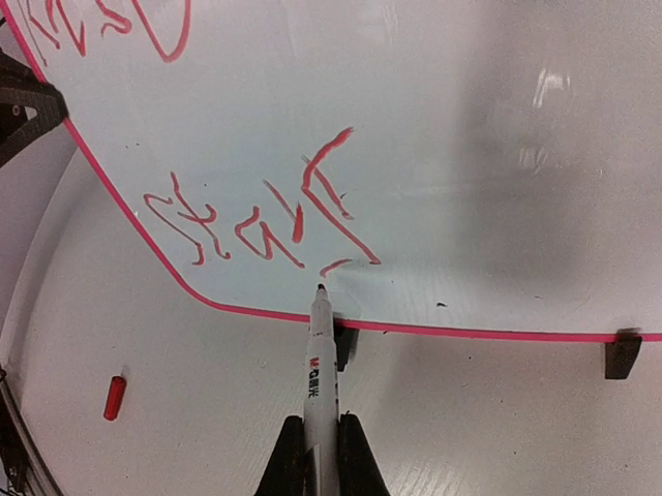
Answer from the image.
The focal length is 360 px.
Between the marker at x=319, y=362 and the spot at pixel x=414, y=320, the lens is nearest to the marker at x=319, y=362.
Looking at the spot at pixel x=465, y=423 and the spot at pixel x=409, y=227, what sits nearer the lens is the spot at pixel x=409, y=227.
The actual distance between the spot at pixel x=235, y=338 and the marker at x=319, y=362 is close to 148 mm.
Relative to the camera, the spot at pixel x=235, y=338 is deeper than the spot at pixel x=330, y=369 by 134 mm.
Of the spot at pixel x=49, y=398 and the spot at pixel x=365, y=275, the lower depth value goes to the spot at pixel x=365, y=275.
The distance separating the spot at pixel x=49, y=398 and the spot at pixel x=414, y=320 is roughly 431 mm.
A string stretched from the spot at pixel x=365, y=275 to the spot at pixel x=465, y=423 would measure 102 mm.
